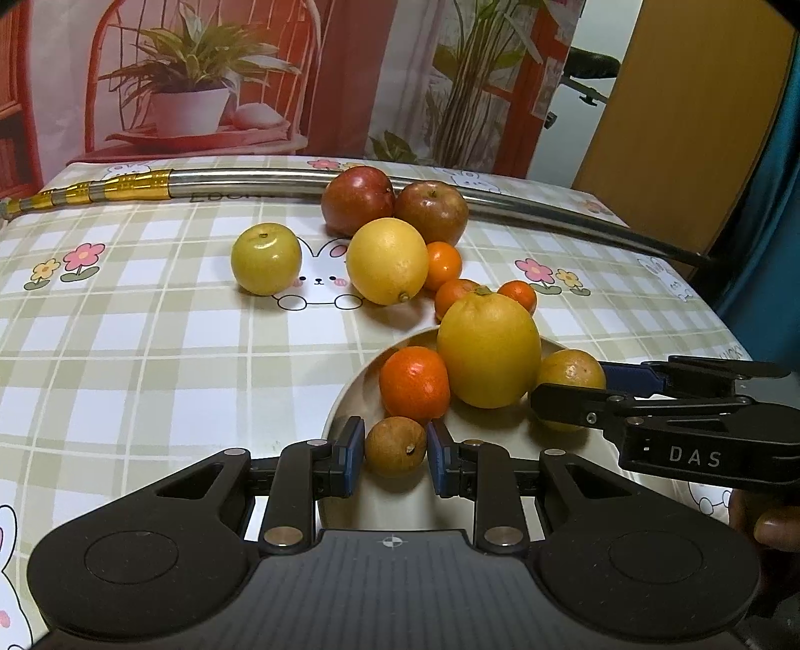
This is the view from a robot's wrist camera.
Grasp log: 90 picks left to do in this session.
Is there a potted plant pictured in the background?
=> Yes, there's a leafy plant in a pot at the upper left.
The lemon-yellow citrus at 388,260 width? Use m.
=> 0.053 m
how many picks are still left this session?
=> There are 90 picks left.
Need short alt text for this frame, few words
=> Gripper reaching for fruit on a table
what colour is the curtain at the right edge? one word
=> Blue
